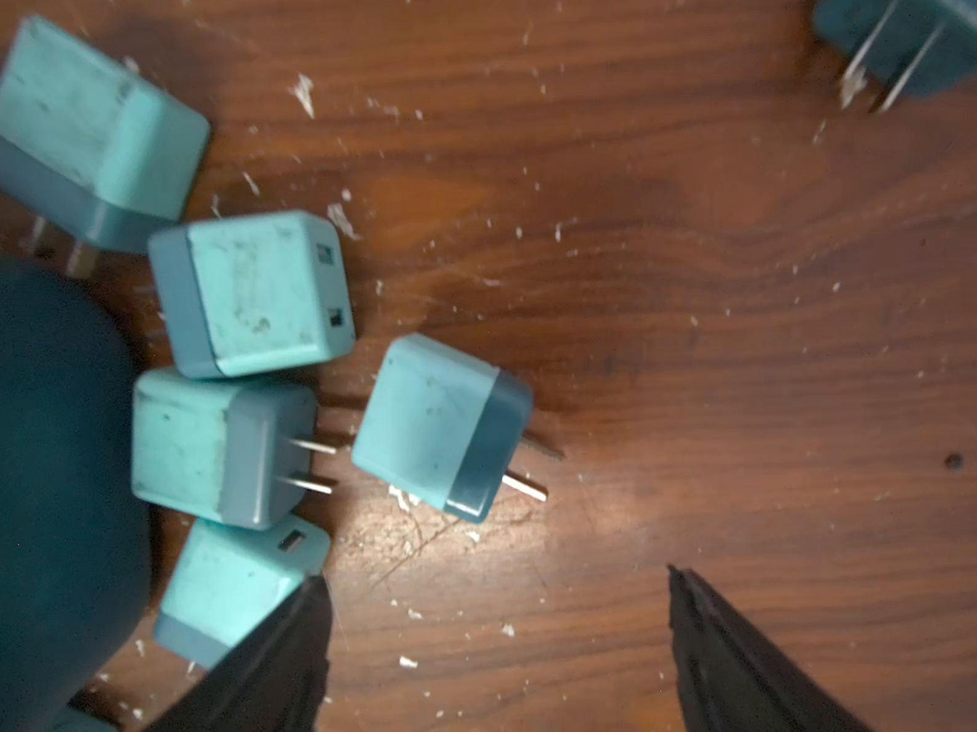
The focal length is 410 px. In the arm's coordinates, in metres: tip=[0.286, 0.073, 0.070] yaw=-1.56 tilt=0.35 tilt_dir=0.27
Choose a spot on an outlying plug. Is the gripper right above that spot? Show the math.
Outlying plug: at (443, 425)
Spot straight below the gripper: (505, 493)
Offset right in the image ≈ -0.018 m
Offset up in the image ≈ 0.032 m
Image right, in the arm's axes = (cos(yaw), sin(yaw)) = (cos(-1.56), sin(-1.56)) = (0.011, -1.000)
Image up, in the arm's axes = (-sin(yaw), cos(yaw)) = (1.000, 0.011)
Move = offset right × image right + offset up × image up = -0.018 × (0.011, -1.000) + 0.032 × (1.000, 0.011) = (0.032, 0.018) m
Goal = tip + move = (0.286, 0.073) + (0.032, 0.018) = (0.318, 0.091) m
Length of the move = √(0.032² + 0.018²) = 0.037 m
Lined up (within 0.02 m)? 0.037 ≥ 0.02, so no
